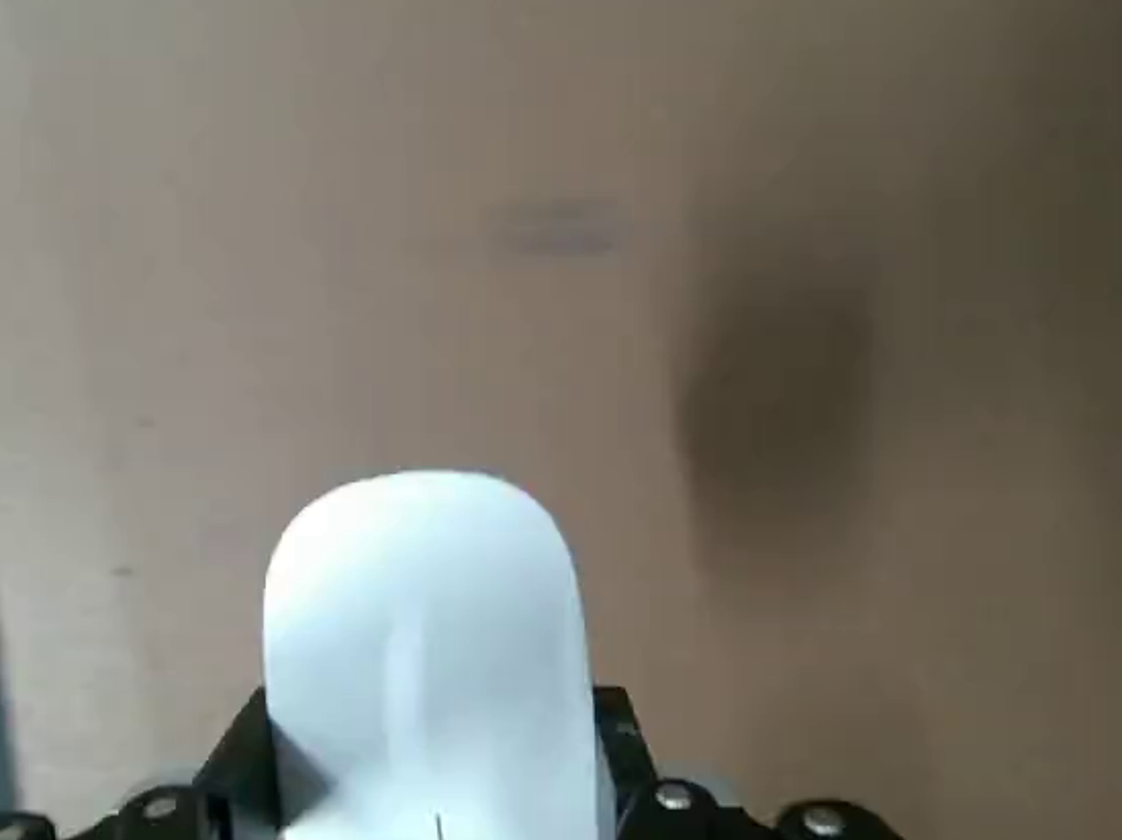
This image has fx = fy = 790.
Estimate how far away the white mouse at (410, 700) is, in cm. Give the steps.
Physical span: about 5.6 cm
Edge pixels: (269, 707), (589, 692)
Span in pixels = sqrt((589 - 269)^2 + (707 - 692)^2) = 320 px
Depth = focal length * physical span / span in pixels = 790 * 5.6 / 320 = 13.8 cm
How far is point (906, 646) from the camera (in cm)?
27.7
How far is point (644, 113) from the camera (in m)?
0.27
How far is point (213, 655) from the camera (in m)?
0.29
